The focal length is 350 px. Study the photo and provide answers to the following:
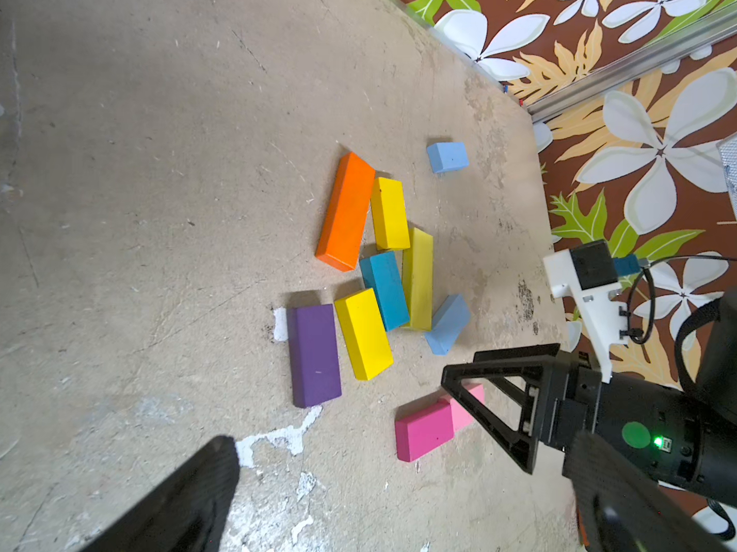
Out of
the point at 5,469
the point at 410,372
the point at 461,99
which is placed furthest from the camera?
the point at 461,99

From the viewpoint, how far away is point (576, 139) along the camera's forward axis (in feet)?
2.117

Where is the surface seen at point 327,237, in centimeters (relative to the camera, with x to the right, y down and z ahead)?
(-2.9, -2.7, 26.4)

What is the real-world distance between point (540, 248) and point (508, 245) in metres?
0.122

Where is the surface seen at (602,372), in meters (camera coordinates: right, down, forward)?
(0.145, 0.057, 0.202)

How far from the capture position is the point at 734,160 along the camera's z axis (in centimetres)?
38.9

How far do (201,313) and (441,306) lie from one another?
0.736ft

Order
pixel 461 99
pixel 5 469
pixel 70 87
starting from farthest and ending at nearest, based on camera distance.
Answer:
pixel 461 99
pixel 70 87
pixel 5 469

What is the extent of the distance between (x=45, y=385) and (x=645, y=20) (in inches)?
30.27

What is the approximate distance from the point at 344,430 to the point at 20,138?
233mm

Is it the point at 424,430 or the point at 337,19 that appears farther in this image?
the point at 337,19

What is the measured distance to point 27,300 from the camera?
0.169m

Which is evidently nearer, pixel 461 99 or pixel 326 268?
pixel 326 268

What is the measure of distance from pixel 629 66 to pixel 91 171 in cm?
76.7

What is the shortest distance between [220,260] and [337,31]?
0.758 feet

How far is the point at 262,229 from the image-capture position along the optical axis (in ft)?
0.797

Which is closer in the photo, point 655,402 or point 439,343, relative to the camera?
point 655,402

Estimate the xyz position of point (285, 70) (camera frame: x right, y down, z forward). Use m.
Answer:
(-0.063, -0.150, 0.273)

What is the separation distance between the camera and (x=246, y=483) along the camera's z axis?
21.6 centimetres

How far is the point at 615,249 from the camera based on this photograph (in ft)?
1.949

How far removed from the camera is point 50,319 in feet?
0.567

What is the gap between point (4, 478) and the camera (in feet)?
0.522

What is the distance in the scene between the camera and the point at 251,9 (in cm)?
26.1
